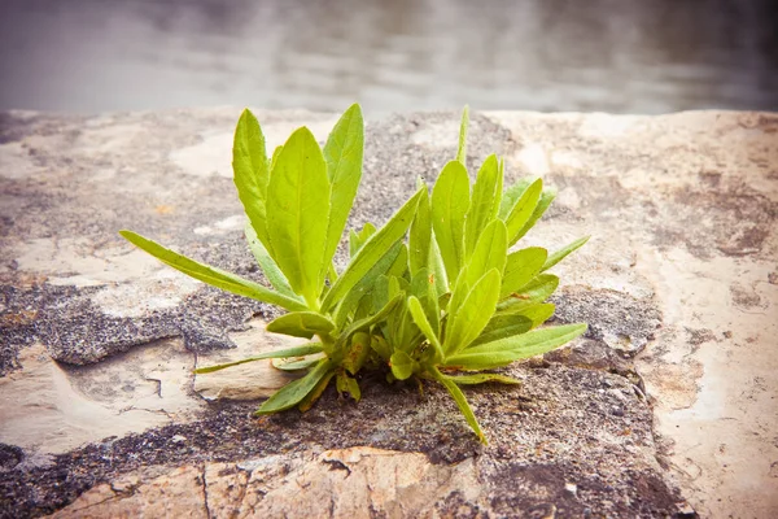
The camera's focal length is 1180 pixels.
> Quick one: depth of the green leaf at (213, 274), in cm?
42.3 centimeters
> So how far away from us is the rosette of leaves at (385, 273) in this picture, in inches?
17.3 inches
